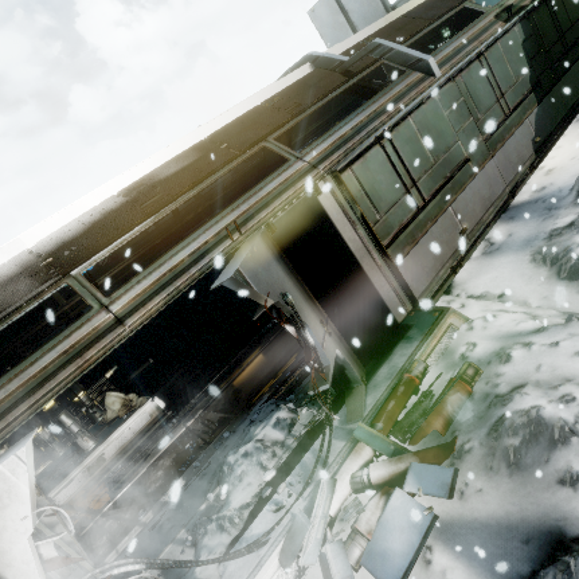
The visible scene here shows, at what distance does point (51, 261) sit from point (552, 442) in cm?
678

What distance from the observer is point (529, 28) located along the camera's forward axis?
927cm

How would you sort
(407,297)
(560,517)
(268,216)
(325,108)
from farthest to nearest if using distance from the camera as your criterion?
(325,108)
(407,297)
(268,216)
(560,517)

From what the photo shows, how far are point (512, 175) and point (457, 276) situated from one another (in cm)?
293

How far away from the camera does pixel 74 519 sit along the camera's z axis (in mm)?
9223

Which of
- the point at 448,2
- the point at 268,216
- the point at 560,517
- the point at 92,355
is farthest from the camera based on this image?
the point at 448,2

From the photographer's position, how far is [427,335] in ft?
21.0

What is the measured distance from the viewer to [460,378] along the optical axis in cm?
510

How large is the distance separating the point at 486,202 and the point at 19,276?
814cm

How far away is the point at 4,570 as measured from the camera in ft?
13.0

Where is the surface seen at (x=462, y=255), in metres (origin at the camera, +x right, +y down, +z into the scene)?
(3.21, -0.64, 7.75)

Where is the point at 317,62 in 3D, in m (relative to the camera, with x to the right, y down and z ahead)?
(0.68, -5.36, 9.72)

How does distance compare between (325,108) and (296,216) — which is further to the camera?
(325,108)

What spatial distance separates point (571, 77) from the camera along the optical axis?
33.4 feet

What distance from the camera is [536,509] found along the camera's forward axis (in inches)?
152

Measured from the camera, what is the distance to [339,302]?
6462 mm

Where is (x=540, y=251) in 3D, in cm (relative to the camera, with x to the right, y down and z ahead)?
(406, -62, 669)

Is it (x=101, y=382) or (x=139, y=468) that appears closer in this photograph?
(x=139, y=468)

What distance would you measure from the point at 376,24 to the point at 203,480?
11.6 metres

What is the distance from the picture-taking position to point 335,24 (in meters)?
16.8

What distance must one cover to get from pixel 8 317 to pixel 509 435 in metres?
5.69

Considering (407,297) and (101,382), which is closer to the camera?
(407,297)

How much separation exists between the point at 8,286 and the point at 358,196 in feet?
17.2
